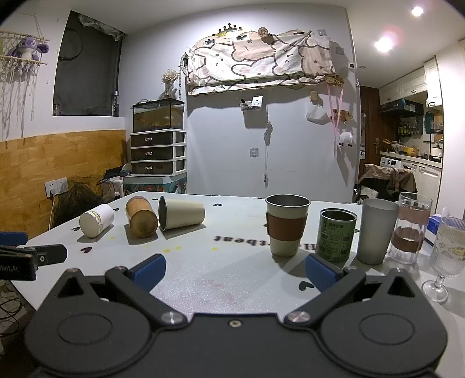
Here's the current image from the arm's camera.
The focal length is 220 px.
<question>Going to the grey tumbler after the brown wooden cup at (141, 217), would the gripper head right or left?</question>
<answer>right</answer>
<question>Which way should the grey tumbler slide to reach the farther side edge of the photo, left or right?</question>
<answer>left</answer>
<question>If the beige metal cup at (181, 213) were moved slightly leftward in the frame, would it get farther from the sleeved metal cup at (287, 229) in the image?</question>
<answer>yes</answer>
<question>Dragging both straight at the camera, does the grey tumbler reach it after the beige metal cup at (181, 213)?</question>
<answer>no</answer>
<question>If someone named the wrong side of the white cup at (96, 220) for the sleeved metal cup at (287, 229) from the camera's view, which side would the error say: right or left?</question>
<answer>left</answer>
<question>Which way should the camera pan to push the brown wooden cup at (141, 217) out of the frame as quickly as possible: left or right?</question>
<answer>right</answer>
